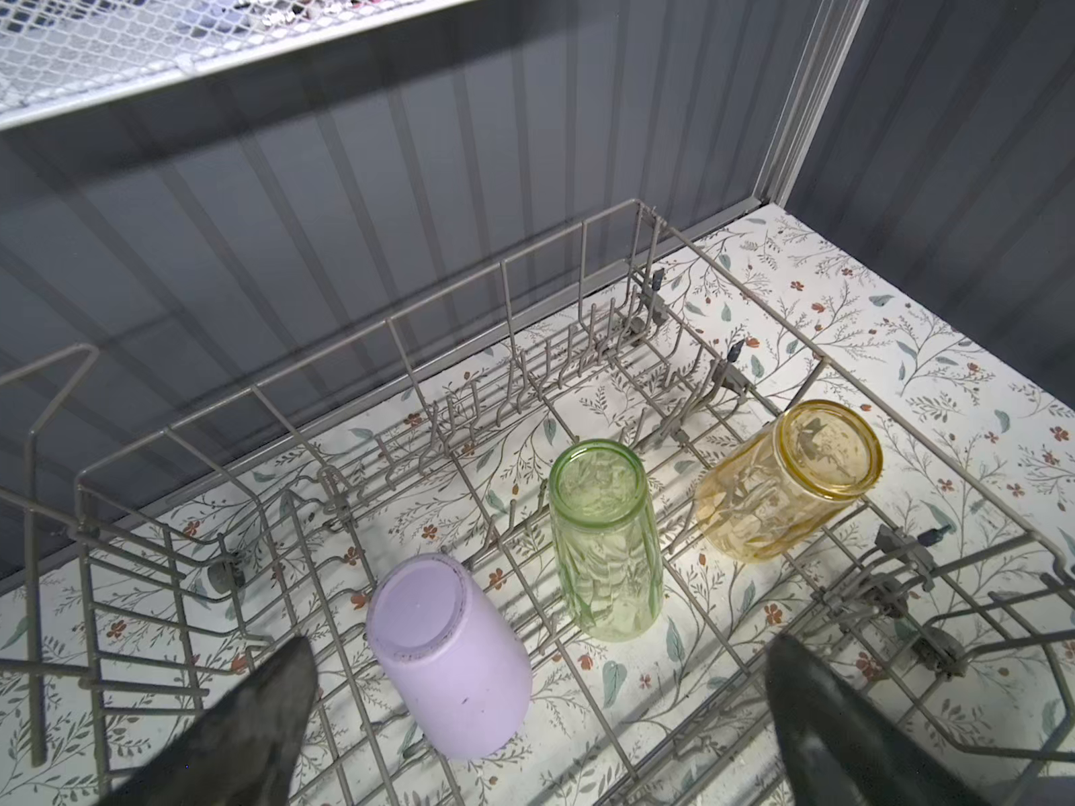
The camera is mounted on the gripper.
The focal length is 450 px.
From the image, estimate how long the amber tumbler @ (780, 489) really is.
14.1 centimeters
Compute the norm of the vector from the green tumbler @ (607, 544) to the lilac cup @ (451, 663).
10.3 centimeters
